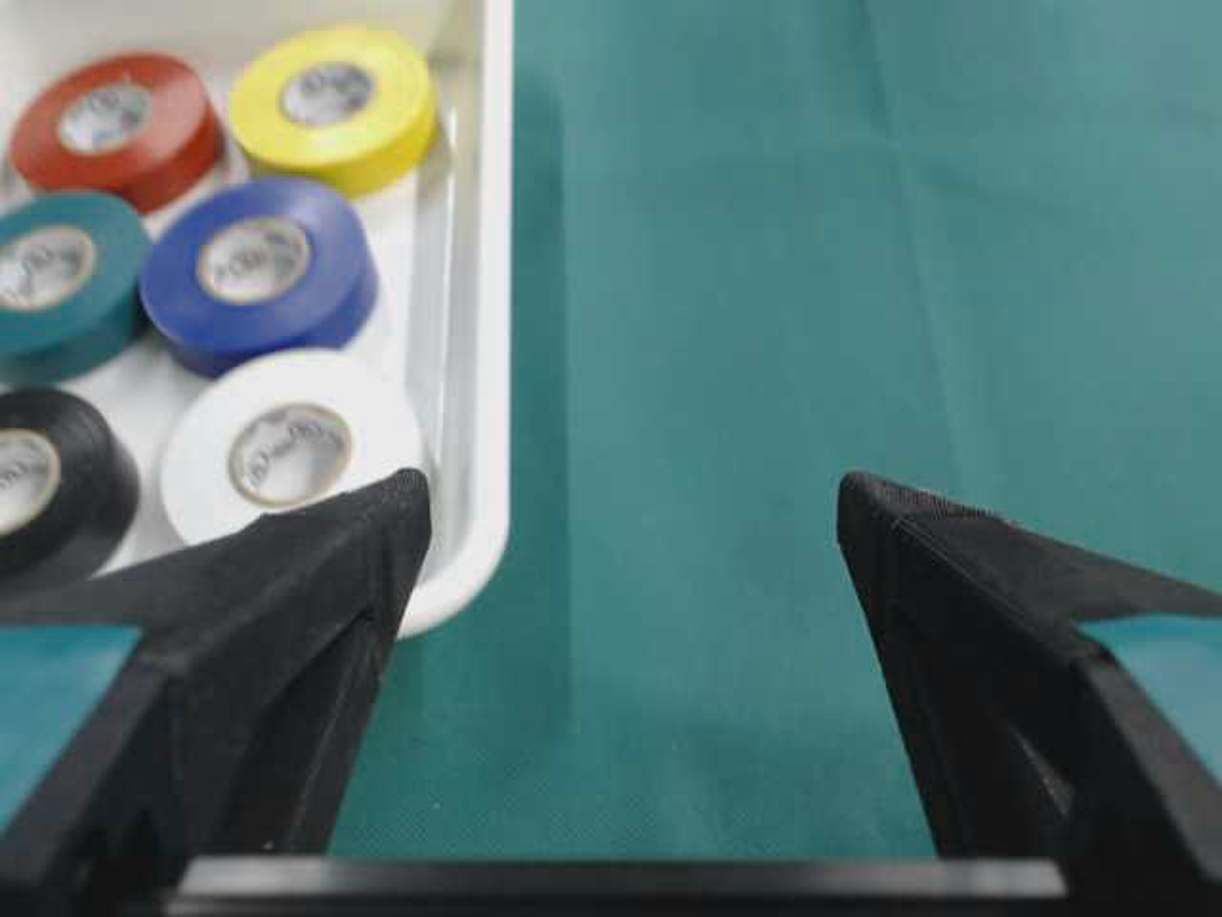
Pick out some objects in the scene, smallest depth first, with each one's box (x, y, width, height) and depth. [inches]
1. black tape roll: [0, 390, 139, 208]; 14.1 in
2. white tape roll: [160, 350, 270, 194]; 14.7 in
3. blue tape roll: [141, 180, 237, 196]; 16.5 in
4. blue tape roll: [0, 193, 151, 191]; 16.6 in
5. white plastic tray: [0, 0, 514, 636]; 16.8 in
6. yellow tape roll: [231, 25, 206, 172]; 17.3 in
7. red tape roll: [11, 53, 210, 159]; 17.5 in

